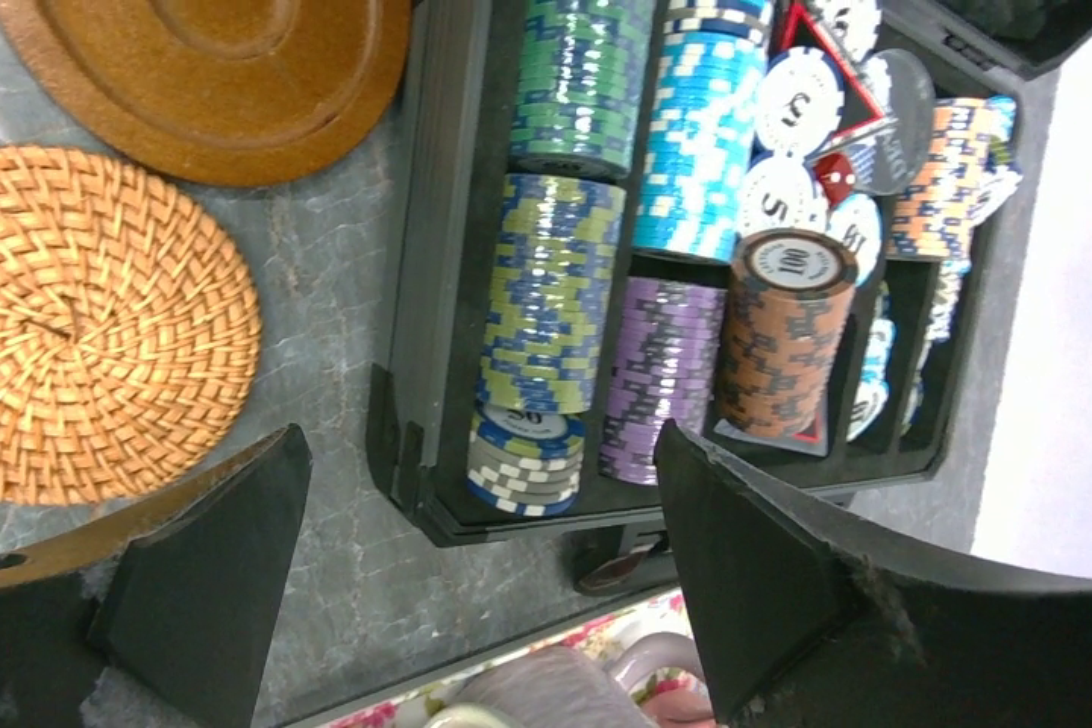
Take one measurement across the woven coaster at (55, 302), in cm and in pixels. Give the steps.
Physical size: about 9.5 cm
Opposite edges: (54, 149), (54, 504)
Size in pixels = 504 - 149 = 355 px
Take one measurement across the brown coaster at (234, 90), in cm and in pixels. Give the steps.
Physical size: about 9.1 cm
Opposite edges: (49, 93), (393, 93)
Size in pixels = 393 - 49 = 344 px
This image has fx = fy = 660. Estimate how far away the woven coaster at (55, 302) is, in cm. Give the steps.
Distance from the camera = focal length * physical size / size in pixels = 660 * 9.5 / 355 = 17.7 cm
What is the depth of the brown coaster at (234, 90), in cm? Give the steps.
Distance from the camera = focal length * physical size / size in pixels = 660 * 9.1 / 344 = 17.5 cm
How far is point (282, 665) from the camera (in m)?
0.232
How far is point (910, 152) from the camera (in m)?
0.276
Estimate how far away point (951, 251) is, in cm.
28.6
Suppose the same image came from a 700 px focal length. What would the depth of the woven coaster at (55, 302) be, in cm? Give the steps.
Distance from the camera = focal length * physical size / size in pixels = 700 * 9.5 / 355 = 18.7 cm
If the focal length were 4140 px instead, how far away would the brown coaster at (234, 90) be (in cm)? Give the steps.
Distance from the camera = focal length * physical size / size in pixels = 4140 * 9.1 / 344 = 109.5 cm
